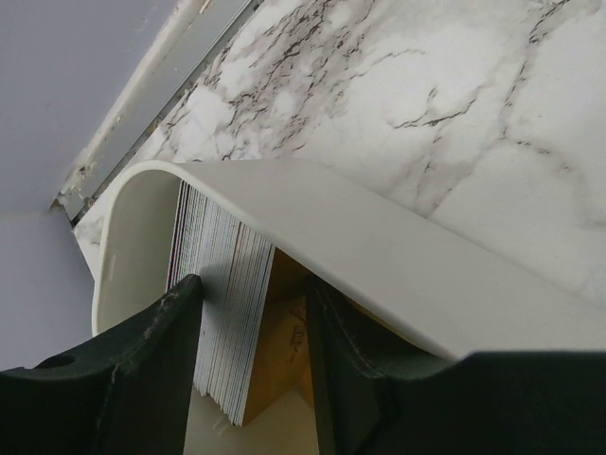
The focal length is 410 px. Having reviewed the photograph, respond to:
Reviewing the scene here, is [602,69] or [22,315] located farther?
[22,315]

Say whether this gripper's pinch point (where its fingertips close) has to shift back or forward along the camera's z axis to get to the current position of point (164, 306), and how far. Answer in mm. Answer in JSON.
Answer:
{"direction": "back", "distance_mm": 42}

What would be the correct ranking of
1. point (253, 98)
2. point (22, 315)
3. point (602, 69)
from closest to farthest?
point (602, 69) < point (253, 98) < point (22, 315)

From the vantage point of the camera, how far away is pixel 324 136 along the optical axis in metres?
0.17

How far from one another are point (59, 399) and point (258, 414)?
5.07 inches

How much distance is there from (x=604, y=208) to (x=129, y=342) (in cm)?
13.8

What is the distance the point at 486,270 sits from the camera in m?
0.13

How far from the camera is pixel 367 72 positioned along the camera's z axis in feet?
0.53

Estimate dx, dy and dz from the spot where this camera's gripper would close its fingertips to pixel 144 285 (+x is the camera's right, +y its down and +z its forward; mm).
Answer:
(-46, 2, 10)

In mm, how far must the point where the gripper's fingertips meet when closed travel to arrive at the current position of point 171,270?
34

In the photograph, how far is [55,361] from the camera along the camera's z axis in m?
0.07

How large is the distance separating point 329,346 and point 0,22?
204mm

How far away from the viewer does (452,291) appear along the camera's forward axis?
110 millimetres

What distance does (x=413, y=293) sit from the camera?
10.2 cm

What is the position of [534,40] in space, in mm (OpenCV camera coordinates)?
(71, -57, 130)

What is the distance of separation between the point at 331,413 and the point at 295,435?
0.275ft

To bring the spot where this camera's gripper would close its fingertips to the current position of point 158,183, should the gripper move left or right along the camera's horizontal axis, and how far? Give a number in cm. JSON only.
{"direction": "left", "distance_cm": 3.4}

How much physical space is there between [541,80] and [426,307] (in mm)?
85

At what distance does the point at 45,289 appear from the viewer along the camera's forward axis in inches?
12.74

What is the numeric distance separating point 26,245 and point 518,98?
1.186 feet

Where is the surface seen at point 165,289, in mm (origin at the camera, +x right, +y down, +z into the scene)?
(-57, 26, 165)

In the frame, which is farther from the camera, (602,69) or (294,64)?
(294,64)

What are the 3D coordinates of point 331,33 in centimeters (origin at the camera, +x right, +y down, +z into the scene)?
(1.1, -7.7, 16.5)

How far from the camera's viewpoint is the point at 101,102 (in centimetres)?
26.0

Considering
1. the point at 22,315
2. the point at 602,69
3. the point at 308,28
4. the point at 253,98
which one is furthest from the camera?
the point at 22,315

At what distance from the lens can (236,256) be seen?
131mm
